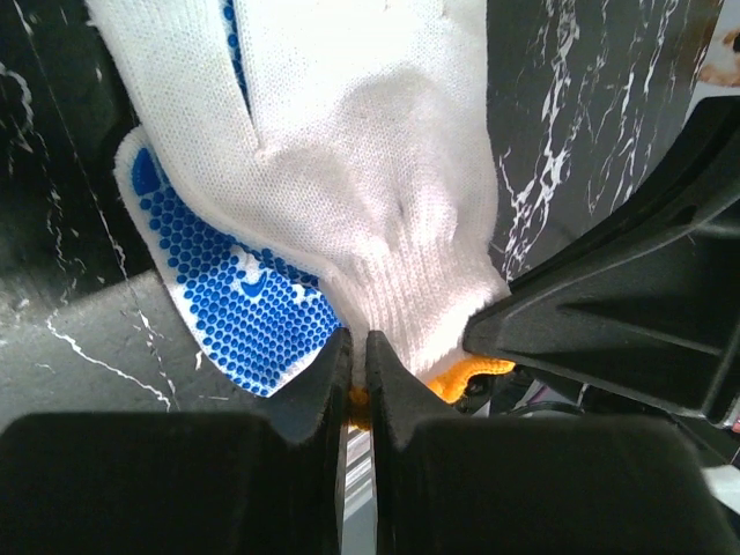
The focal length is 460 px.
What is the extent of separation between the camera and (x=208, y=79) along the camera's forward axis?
0.12m

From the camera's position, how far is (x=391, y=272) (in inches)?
5.90

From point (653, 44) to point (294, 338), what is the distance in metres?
0.34

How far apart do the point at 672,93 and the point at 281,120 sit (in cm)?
40.8

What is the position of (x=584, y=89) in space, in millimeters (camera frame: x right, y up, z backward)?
(145, 124, -291)

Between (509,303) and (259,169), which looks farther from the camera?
(509,303)

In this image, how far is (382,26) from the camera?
153 mm

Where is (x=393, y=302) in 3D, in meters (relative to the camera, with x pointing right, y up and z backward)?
(0.011, -0.007, -0.148)

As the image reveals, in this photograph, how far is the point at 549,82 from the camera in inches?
10.32

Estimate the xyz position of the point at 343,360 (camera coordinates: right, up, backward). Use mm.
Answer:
(-4, -19, -113)

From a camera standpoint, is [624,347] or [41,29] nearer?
[41,29]

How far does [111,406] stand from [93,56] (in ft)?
0.38

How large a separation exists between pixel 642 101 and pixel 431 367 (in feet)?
1.10

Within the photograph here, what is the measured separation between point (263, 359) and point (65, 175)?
0.10 m

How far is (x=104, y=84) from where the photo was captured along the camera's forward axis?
0.400ft

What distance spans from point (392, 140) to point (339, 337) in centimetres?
7.1

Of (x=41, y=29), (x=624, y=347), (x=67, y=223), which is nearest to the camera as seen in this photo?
(x=41, y=29)

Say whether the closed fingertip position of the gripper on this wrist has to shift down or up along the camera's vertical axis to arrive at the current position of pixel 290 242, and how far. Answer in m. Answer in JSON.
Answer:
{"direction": "up", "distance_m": 0.031}

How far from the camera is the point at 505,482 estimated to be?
0.101ft

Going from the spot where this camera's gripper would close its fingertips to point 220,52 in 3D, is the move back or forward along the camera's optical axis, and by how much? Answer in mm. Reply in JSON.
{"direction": "back", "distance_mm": 24}

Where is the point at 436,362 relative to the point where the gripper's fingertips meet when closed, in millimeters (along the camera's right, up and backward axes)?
(26, -8, -2)

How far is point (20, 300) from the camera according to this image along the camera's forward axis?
129mm

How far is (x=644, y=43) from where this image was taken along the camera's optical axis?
31.9 cm

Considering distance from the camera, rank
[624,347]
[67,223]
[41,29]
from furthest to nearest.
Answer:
[624,347], [67,223], [41,29]

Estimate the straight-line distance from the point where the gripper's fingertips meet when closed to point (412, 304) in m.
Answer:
0.02

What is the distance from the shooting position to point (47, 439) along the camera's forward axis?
33 mm
